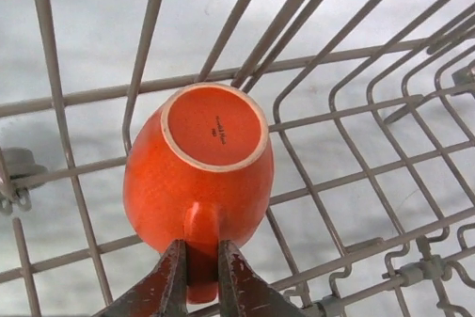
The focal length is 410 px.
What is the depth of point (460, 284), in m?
0.283
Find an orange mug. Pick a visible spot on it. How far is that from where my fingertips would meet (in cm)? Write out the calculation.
Where the fingertips would meet: at (201, 249), depth ≈ 14.9 cm
Orange mug: at (198, 166), depth ≈ 12.5 cm
Ahead = object depth - fingertip depth = 12.5 - 14.9 = -2.4 cm
Right of the fingertips ≈ -0.1 cm
Down from the fingertips ≈ -2.8 cm
Total distance = sqrt(ahead^2 + right^2 + down^2) = sqrt((-2.4)^2 + (-0.1)^2 + (-2.8)^2) = 3.7 cm
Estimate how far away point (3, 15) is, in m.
0.237
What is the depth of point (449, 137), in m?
0.311
